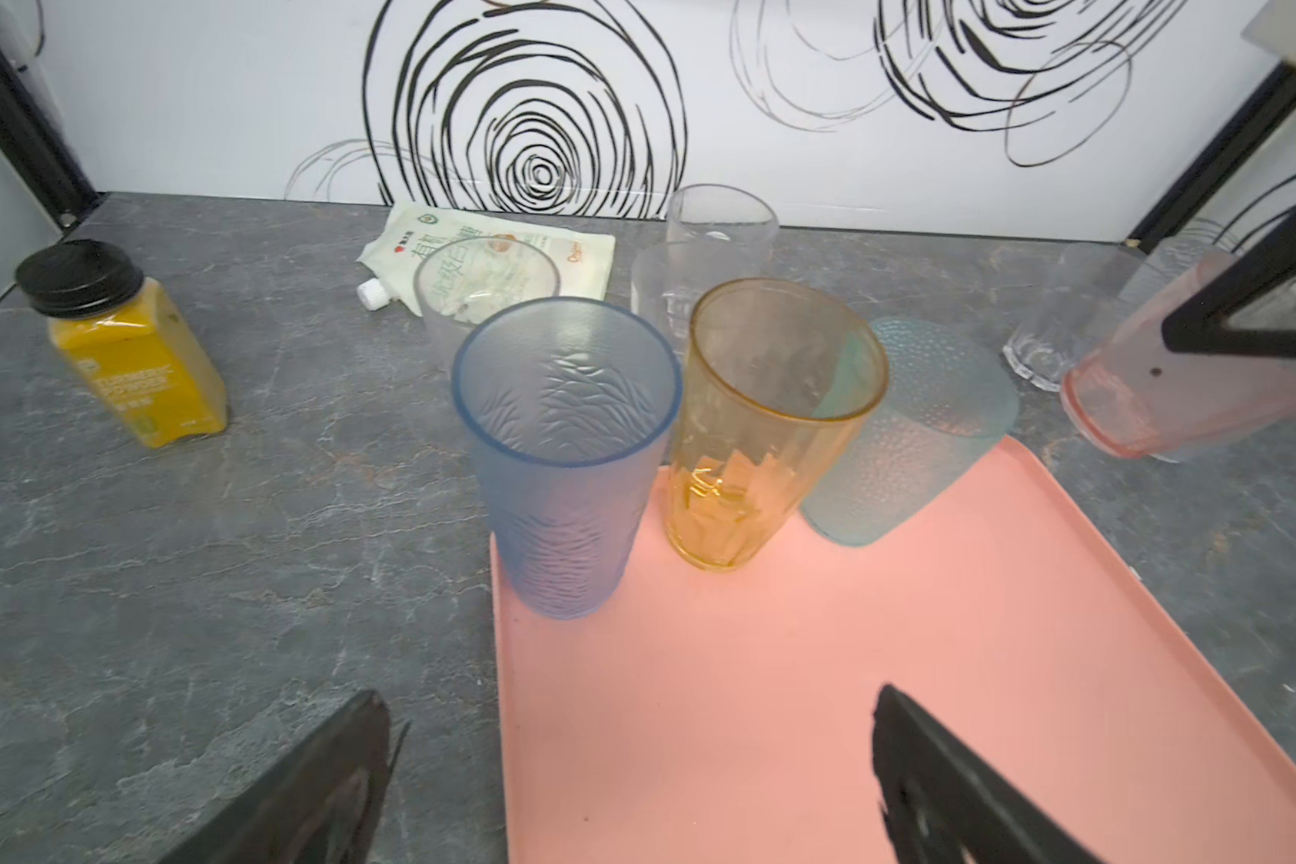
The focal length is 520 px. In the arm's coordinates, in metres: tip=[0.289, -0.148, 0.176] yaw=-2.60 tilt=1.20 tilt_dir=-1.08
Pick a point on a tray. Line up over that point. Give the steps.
Tray: pixel (686, 709)
Where the gripper would land: (572, 828)
Offset right in the image ~ 0.052 m
Offset up in the image ~ 0.044 m
Image right, in the arm's axes = (cos(yaw), sin(yaw)) = (cos(-2.60), sin(-2.60)) = (-0.857, -0.516)
Image up, in the arm's axes = (-sin(yaw), cos(yaw)) = (0.516, -0.857)
Move = offset right * image right + offset up * image up = 0.052 * (-0.857, -0.516) + 0.044 * (0.516, -0.857) = (-0.022, -0.065) m
New position = tip + move = (0.289, -0.148) + (-0.022, -0.065) = (0.267, -0.213) m
Distance to move = sqrt((-0.022)**2 + (-0.065)**2) = 0.069 m
Lined up before the move (within 0.02 m)? 0.069 >= 0.02, so no
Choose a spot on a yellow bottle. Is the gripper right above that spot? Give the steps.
Yellow bottle: pixel (117, 328)
Where the gripper would land: (572, 828)
Offset right in the image ~ -0.243 m
Offset up in the image ~ 0.179 m
Image right, in the arm's axes = (cos(yaw), sin(yaw)) = (cos(-2.60), sin(-2.60)) = (-0.857, -0.516)
Image up, in the arm's axes = (-sin(yaw), cos(yaw)) = (0.516, -0.857)
Move = offset right * image right + offset up * image up = -0.243 * (-0.857, -0.516) + 0.179 * (0.516, -0.857) = (0.301, -0.028) m
New position = tip + move = (0.289, -0.148) + (0.301, -0.028) = (0.590, -0.176) m
Distance to move = sqrt(0.301**2 + (-0.028)**2) = 0.302 m
Lined up (within 0.02 m)? 0.302 >= 0.02, so no
